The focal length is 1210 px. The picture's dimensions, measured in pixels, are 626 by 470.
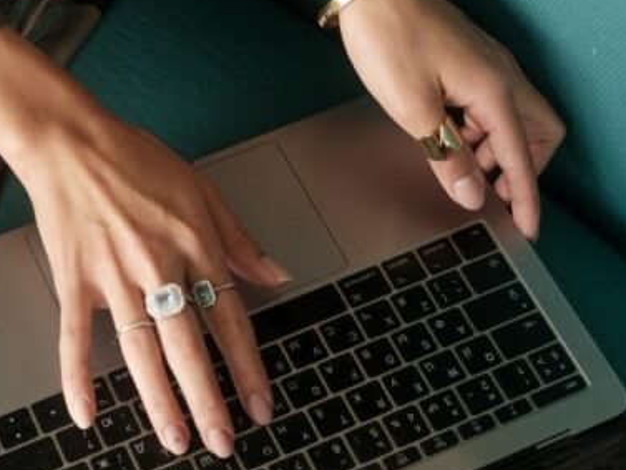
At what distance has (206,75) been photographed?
0.90 meters

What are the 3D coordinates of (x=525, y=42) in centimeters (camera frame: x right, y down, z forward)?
(14, -13, 82)

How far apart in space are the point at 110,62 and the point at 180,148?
92 mm

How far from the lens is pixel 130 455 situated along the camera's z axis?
0.72 meters

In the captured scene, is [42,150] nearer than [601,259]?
Yes

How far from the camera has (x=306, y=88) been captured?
90 centimetres

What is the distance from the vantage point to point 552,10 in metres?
0.78

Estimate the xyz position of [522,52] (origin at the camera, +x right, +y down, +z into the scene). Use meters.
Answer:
(0.14, -0.12, 0.83)

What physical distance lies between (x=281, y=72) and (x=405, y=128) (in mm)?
154

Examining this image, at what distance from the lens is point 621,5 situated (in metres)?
0.73

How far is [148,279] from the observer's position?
71 centimetres

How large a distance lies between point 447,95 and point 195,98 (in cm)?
20

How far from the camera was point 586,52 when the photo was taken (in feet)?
2.56

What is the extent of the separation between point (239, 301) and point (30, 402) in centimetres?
14

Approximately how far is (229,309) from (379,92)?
0.58ft

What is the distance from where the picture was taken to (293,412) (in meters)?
0.74

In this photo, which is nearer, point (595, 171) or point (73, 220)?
point (73, 220)

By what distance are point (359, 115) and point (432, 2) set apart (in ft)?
0.34

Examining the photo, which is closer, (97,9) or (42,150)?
(42,150)

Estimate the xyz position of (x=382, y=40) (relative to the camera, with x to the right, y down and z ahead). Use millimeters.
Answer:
(42, -121, 767)

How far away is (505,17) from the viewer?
2.68 ft
